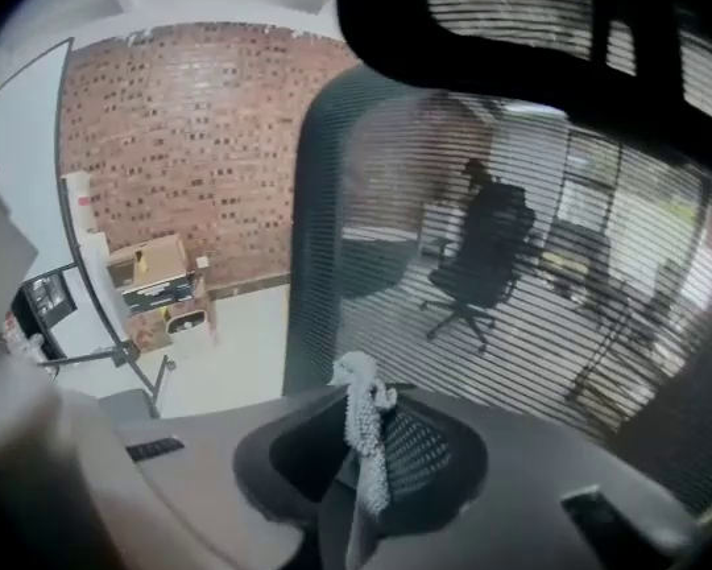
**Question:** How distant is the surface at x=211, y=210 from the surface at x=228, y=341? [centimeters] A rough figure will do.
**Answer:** It comes to 101 cm.

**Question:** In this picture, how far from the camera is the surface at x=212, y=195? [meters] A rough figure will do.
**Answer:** The surface at x=212, y=195 sits about 1.28 m away.

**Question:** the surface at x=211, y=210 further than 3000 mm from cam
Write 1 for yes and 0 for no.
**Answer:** 0

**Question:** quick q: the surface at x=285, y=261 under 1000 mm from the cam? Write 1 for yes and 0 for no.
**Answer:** 0

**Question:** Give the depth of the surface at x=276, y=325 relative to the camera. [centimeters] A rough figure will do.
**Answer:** About 141 cm from the camera.

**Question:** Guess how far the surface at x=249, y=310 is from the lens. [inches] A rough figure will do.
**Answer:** Its depth is about 60 in.

